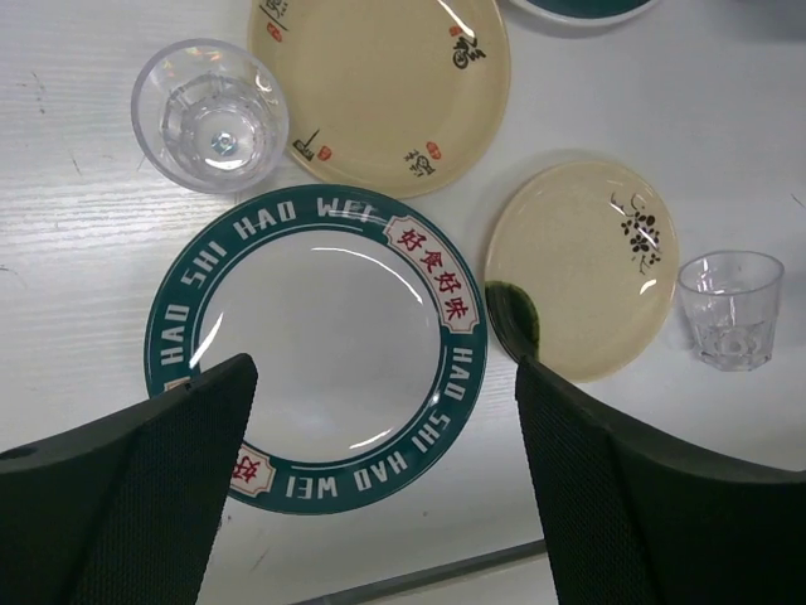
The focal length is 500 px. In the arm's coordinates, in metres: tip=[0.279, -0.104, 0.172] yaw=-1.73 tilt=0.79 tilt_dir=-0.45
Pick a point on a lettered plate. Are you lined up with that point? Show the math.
Lettered plate: at (350, 301)
Going straight down, the gripper lands at: (321, 299)
Offset right in the picture ≈ 0.019 m
Offset up in the picture ≈ -0.002 m
Picture right, in the arm's axes = (cos(yaw), sin(yaw)) = (cos(-1.73), sin(-1.73)) = (-0.159, -0.987)
Picture up, in the arm's axes = (-sin(yaw), cos(yaw)) = (0.987, -0.159)
Move = offset right * picture right + offset up * picture up = 0.019 * (-0.159, -0.987) + (-0.002) * (0.987, -0.159) = (-0.005, -0.018) m
New position = tip + move = (0.279, -0.104) + (-0.005, -0.018) = (0.274, -0.122) m
Distance to move = sqrt((-0.005)^2 + (-0.018)^2) = 0.019 m
Lined up (within 0.02 m)? 0.019 < 0.02, so yes
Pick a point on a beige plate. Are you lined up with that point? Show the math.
Beige plate: at (583, 248)
Going straight down, the gripper lands at: (321, 299)
Offset right in the picture ≈ 0.184 m
Offset up in the picture ≈ 0.031 m
Picture right, in the arm's axes = (cos(yaw), sin(yaw)) = (cos(-1.73), sin(-1.73)) = (-0.159, -0.987)
Picture up, in the arm's axes = (-sin(yaw), cos(yaw)) = (0.987, -0.159)
Move = offset right * picture right + offset up * picture up = 0.184 * (-0.159, -0.987) + 0.031 * (0.987, -0.159) = (0.001, -0.187) m
New position = tip + move = (0.279, -0.104) + (0.001, -0.187) = (0.280, -0.291) m
Distance to move = sqrt(0.001^2 + (-0.187)^2) = 0.187 m
Lined up (within 0.02 m)? 0.187 >= 0.02, so no
